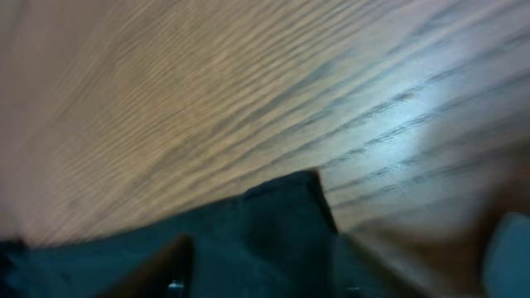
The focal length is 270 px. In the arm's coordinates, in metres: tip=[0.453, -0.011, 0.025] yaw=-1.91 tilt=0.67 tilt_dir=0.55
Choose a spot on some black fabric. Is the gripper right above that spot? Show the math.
Black fabric: pixel (263, 232)
Going straight down, the gripper lands at: (299, 223)
Error right in the picture ~ -0.019 m
Error up in the picture ~ -0.007 m
Picture right, in the arm's axes = (cos(yaw), sin(yaw)) = (cos(-1.91), sin(-1.91)) = (-0.333, -0.943)
Picture up, in the arm's axes = (-sin(yaw), cos(yaw)) = (0.943, -0.333)
Move = error right * picture right + error up * picture up = -0.019 * (-0.333, -0.943) + (-0.007) * (0.943, -0.333) = (0.000, 0.020) m
Goal = tip + move = (0.453, -0.011) + (0.000, 0.020) = (0.453, 0.009) m
Distance to move = sqrt(0.000**2 + 0.020**2) = 0.02000 m
Lined up (within 0.02 m)? 0.02000 >= 0.02, so no
